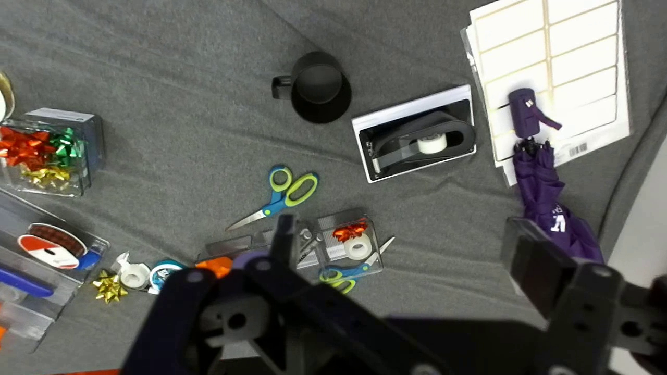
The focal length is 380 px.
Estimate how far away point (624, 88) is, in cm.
65.4
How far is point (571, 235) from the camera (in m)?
0.730
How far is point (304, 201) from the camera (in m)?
0.714
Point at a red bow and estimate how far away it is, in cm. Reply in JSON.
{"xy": [348, 232], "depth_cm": 72.1}
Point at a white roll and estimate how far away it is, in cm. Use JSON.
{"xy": [431, 144], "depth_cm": 58.5}
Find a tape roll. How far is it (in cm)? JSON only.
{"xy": [49, 242], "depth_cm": 66.5}
